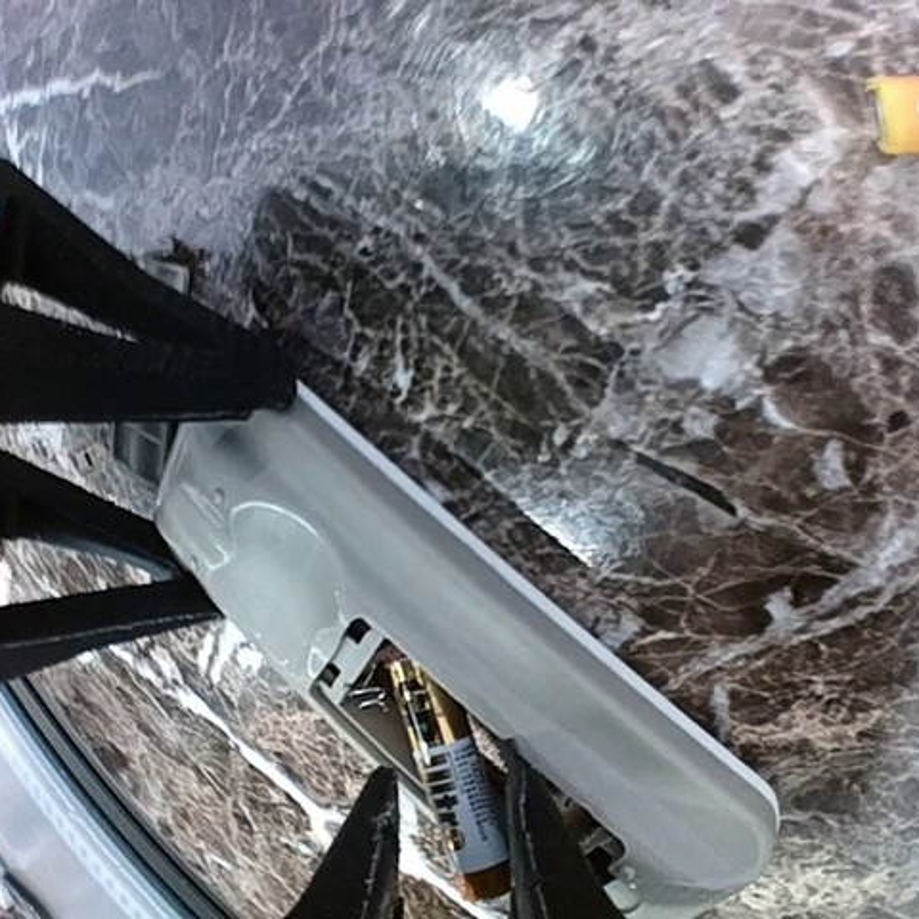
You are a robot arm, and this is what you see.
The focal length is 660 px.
depth reading for the copper-and-black battery located at (458,789): 92mm
claw alignment to the copper-and-black battery located at (458,789): Right 1mm / up 2mm
